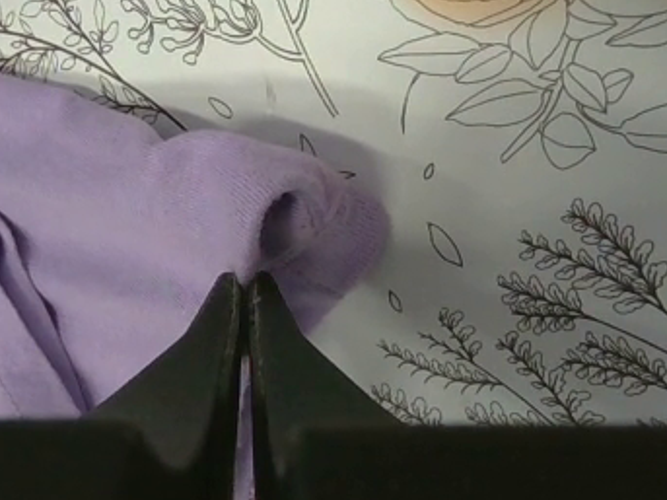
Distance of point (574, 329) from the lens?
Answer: approx. 14.6 cm
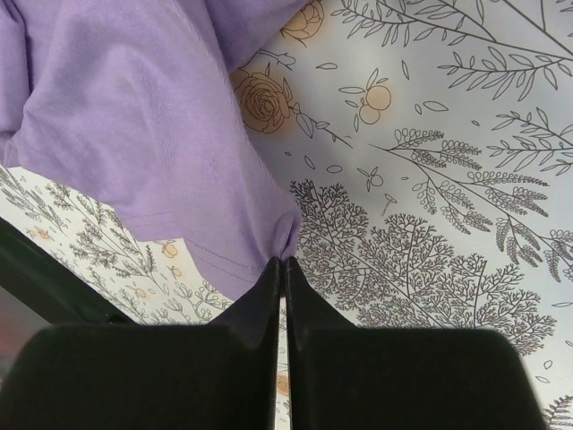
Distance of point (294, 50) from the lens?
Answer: approx. 14.2 cm
